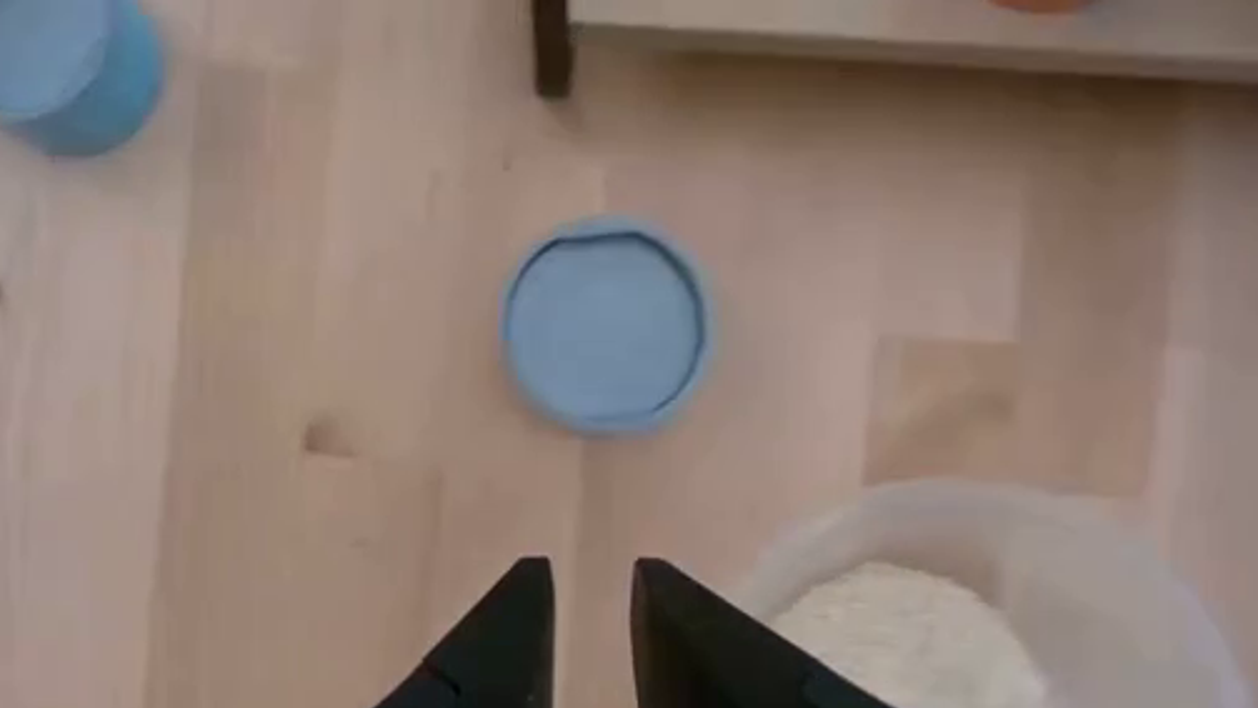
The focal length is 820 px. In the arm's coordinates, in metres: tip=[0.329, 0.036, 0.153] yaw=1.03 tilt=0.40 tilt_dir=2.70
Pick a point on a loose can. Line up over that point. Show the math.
Loose can: pixel (606, 328)
Going straight down, the gripper lands at: (568, 522)
Offset right in the image ~ 0.010 m
Offset up in the image ~ 0.059 m
Image right, in the arm's axes = (cos(yaw), sin(yaw)) = (cos(1.03), sin(1.03)) = (0.515, 0.857)
Image up, in the arm's axes = (-sin(yaw), cos(yaw)) = (-0.857, 0.515)
Move = offset right * image right + offset up * image up = 0.010 * (0.515, 0.857) + 0.059 * (-0.857, 0.515) = (-0.045, 0.039) m
Target = tip + move = (0.329, 0.036) + (-0.045, 0.039) = (0.284, 0.075) m
Distance to move = sqrt((-0.045)**2 + 0.039**2) = 0.060 m
Lined up before moving (within 0.02 m)? 0.060 >= 0.02, so no
